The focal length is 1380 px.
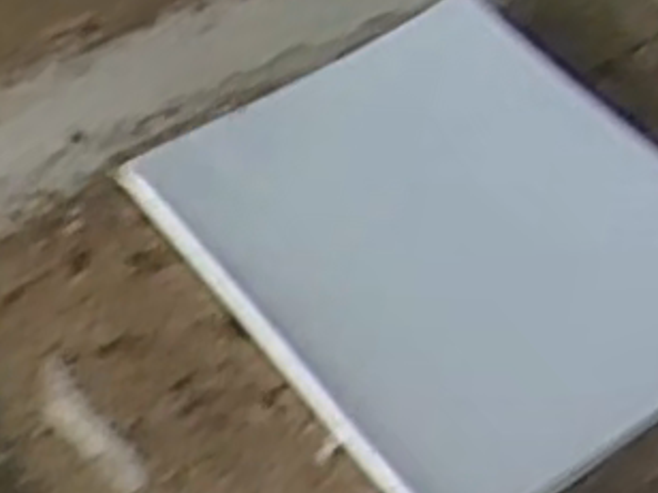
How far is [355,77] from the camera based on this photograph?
2.435 feet

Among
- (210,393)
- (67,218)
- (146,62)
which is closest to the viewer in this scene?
(210,393)

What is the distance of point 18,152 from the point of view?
0.729 metres

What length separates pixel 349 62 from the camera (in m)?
0.750

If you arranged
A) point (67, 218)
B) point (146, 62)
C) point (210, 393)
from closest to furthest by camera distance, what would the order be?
point (210, 393), point (67, 218), point (146, 62)

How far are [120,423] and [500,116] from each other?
0.859ft

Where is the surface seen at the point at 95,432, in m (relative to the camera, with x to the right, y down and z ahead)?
(-0.103, 0.082, 0.600)

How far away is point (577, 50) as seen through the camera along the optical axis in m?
0.792

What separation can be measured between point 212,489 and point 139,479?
0.106 feet

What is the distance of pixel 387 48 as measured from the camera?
761mm

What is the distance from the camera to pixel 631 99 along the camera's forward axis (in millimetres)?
766

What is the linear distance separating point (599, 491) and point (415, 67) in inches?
10.64

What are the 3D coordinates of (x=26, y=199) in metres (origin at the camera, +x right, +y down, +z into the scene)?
(-0.157, -0.024, 0.709)

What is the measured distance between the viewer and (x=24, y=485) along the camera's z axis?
585 millimetres

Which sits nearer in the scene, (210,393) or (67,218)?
(210,393)

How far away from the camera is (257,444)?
60.0 centimetres

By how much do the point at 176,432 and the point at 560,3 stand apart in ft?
1.252

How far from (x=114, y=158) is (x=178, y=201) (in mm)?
69

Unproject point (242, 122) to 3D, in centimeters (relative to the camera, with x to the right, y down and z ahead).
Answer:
(-4.5, -6.4, 70.9)

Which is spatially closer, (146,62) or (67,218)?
(67,218)

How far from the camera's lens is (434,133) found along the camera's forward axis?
722 millimetres

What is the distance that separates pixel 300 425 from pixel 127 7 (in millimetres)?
319
